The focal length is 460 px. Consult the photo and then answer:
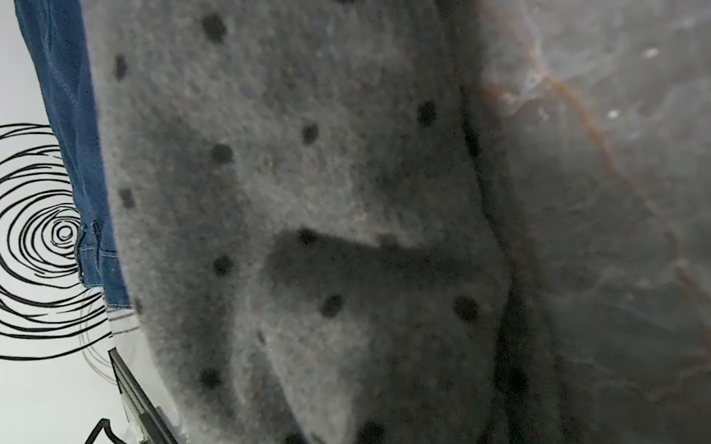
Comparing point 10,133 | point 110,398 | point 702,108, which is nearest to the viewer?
point 702,108

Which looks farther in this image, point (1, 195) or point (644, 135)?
point (1, 195)

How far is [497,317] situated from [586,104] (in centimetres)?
3.9

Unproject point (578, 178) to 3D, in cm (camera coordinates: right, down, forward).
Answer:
(3.7, -0.7, 7.1)

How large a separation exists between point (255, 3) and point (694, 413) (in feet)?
0.303

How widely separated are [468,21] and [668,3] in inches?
1.24

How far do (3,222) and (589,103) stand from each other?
81.4cm

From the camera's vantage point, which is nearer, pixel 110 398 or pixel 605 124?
pixel 605 124

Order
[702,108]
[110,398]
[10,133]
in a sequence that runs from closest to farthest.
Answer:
[702,108] → [10,133] → [110,398]

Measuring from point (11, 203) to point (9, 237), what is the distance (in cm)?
4.5

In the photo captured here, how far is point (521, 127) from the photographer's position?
0.077 metres

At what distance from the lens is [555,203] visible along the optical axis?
0.247 ft

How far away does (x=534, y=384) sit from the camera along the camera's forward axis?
0.085 m

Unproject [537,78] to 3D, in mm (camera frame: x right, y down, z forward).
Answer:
(30, -22, 73)

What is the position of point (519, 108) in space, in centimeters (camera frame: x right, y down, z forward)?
(2.9, -1.8, 7.6)

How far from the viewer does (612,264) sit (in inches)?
2.75

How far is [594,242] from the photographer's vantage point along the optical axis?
0.071 metres

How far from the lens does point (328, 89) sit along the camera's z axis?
7.9 centimetres

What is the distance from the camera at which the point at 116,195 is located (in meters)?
0.108

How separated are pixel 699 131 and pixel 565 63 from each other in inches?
0.85

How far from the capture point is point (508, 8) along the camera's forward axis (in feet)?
0.242

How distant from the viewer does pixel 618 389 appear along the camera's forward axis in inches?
2.90
